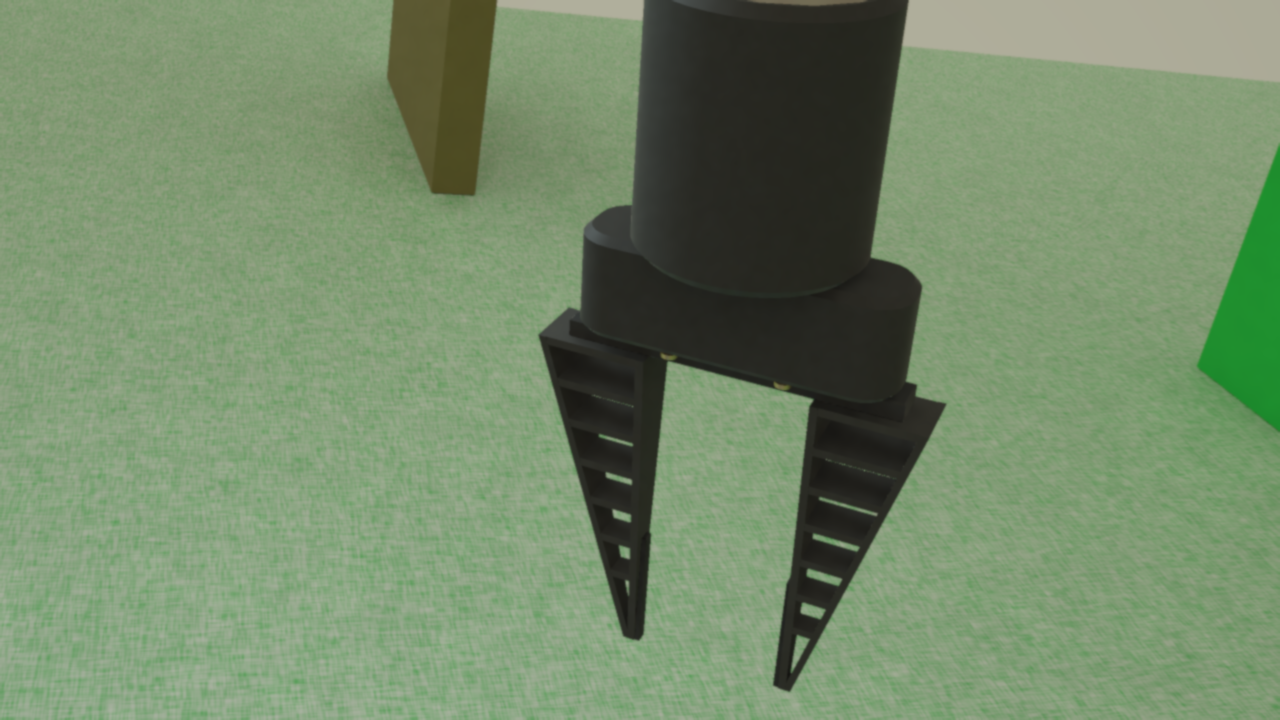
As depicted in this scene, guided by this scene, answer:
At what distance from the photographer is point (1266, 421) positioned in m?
2.660

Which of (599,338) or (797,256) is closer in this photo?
(797,256)

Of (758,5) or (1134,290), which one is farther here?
(1134,290)

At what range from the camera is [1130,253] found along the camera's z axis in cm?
342.9

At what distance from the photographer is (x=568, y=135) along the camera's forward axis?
355.6cm

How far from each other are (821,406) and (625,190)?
2.892m

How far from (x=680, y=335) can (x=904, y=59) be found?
4.749m

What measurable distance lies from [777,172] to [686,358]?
7.4 centimetres

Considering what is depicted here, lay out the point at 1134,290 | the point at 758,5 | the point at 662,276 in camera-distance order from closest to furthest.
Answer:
the point at 758,5 → the point at 662,276 → the point at 1134,290

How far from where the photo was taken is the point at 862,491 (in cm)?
40.5

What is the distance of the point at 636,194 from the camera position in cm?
37.4

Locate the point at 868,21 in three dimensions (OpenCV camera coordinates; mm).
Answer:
(53, -79, 332)

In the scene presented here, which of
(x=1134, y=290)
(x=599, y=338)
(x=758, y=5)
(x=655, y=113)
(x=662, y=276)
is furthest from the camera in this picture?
(x=1134, y=290)

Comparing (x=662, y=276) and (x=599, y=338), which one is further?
(x=599, y=338)

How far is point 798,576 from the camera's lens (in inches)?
16.69

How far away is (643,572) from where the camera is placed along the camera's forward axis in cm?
45.3

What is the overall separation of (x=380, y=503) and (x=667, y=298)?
1612 millimetres

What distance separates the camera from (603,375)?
0.427m

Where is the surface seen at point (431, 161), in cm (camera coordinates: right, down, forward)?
(-44.6, -42.5, 303.7)

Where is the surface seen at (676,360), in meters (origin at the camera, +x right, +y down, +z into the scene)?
(0.010, 0.000, 0.407)

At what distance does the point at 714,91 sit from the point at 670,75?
0.013 metres

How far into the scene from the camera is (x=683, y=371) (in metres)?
2.462

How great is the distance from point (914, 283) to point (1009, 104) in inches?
174.66
